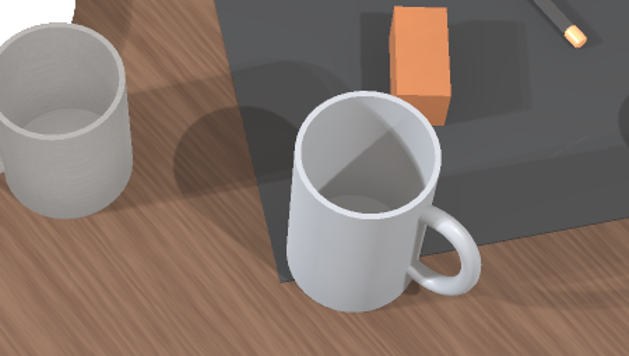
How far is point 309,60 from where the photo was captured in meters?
0.95

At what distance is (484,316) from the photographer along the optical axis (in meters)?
0.88

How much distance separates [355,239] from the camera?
80.1 cm

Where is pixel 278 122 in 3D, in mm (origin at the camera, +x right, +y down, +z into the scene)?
(-20, -32, 931)

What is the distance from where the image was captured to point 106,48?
849mm

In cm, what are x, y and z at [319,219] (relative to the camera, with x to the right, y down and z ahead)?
(0.2, 2.0, 80.0)

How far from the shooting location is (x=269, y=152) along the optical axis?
92.1 centimetres

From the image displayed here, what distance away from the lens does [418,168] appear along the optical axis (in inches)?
33.12

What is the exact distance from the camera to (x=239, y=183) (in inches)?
35.95

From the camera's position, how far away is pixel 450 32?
0.97m

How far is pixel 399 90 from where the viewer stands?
90.7cm

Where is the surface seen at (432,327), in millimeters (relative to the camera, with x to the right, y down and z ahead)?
(63, 80, 878)

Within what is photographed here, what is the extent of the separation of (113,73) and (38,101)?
0.07m
